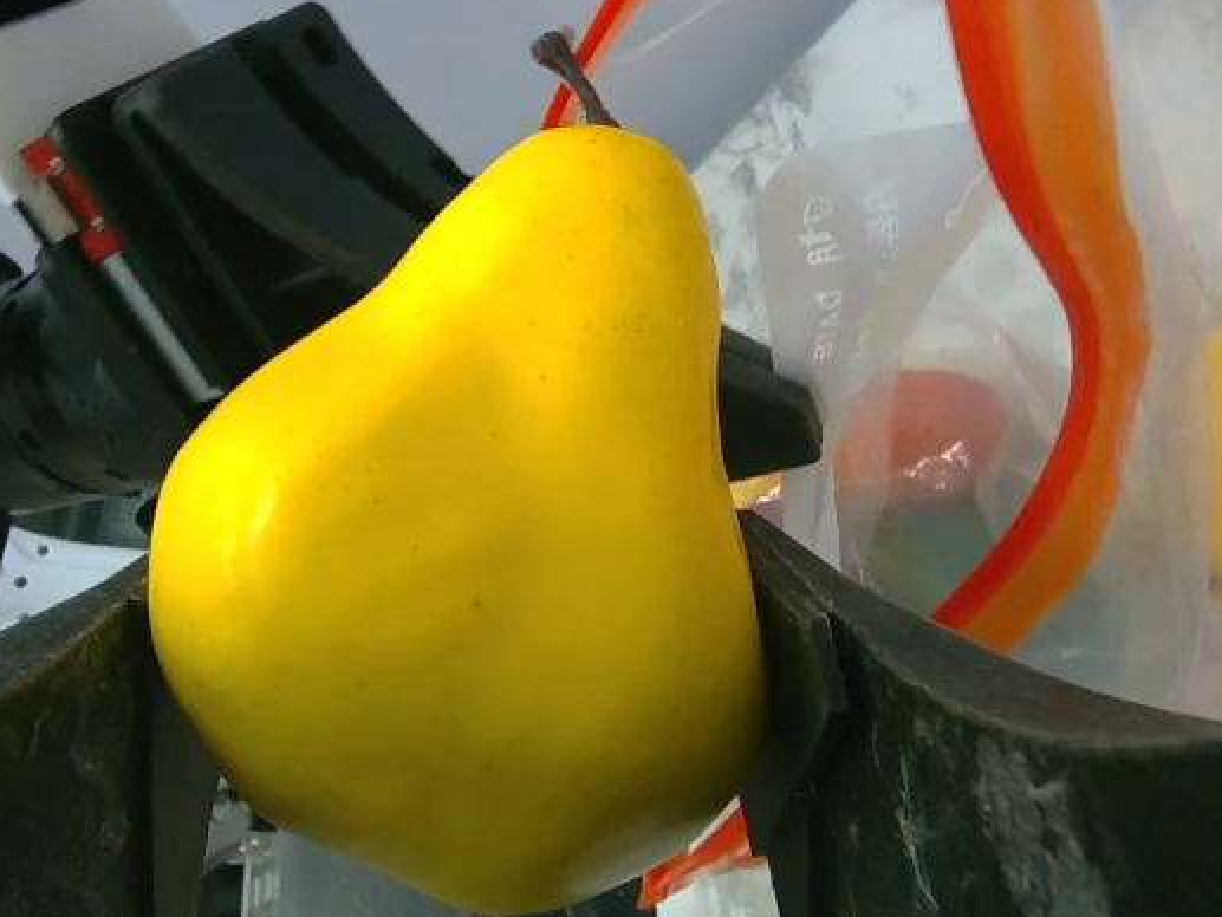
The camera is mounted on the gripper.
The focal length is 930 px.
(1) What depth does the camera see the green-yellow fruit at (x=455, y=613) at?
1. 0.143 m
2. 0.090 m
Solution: 2
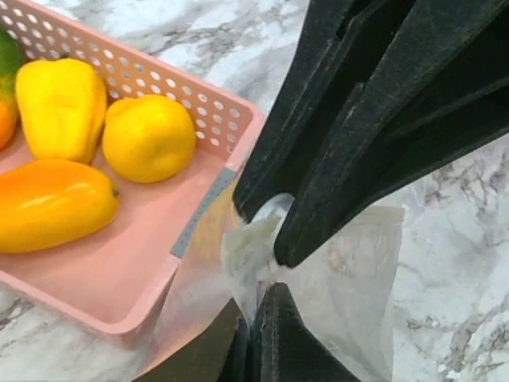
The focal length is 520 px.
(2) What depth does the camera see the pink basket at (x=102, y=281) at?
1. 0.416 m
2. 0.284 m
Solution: 1
